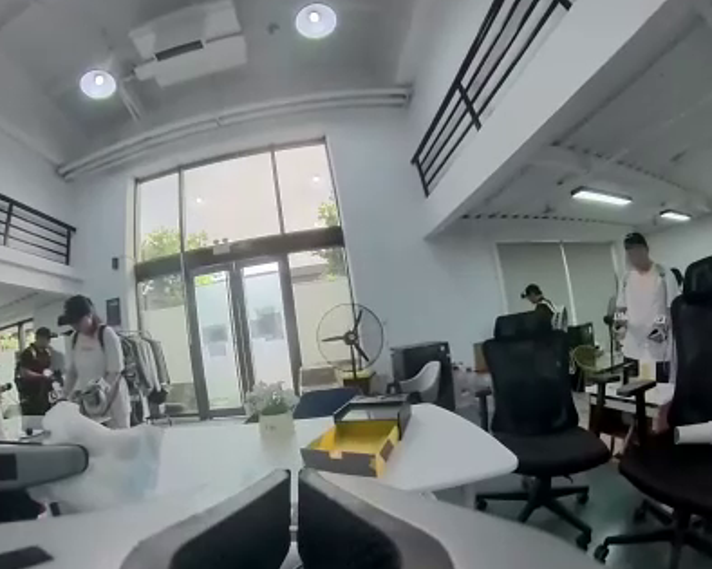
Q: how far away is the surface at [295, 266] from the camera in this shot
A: About 4.17 m
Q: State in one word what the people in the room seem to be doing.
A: Working
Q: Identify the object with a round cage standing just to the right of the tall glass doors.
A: It is a large fan with dark blades.
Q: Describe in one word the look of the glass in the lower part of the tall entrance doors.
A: Frosted
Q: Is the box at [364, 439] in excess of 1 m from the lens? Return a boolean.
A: False
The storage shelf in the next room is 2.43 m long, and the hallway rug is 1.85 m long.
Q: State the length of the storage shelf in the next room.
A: 2.43 m
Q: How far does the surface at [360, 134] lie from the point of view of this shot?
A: About 4.58 m
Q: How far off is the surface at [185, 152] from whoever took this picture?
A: About 4.01 m
